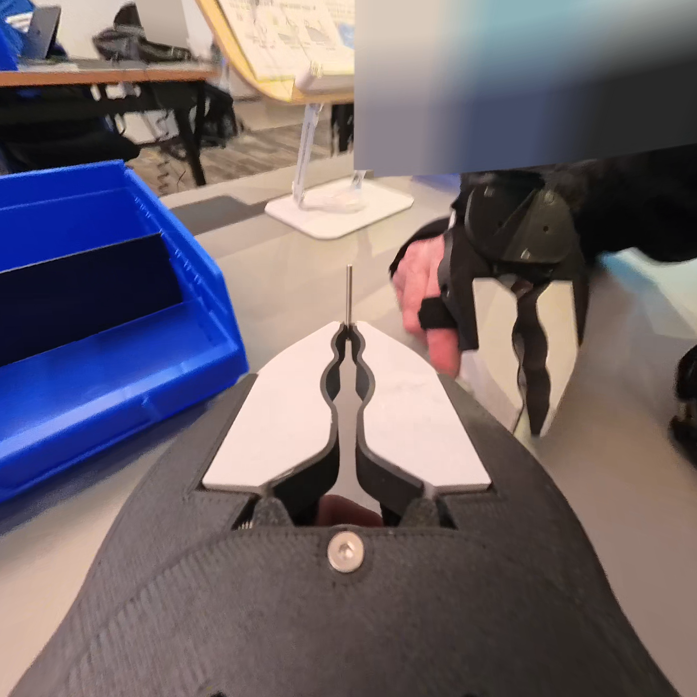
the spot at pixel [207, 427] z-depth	76 mm.
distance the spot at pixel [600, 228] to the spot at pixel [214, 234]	470 mm.
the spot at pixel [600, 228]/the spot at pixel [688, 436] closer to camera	The spot at pixel [688, 436].
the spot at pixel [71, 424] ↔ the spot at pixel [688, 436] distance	393 mm.
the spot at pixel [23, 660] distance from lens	133 mm.
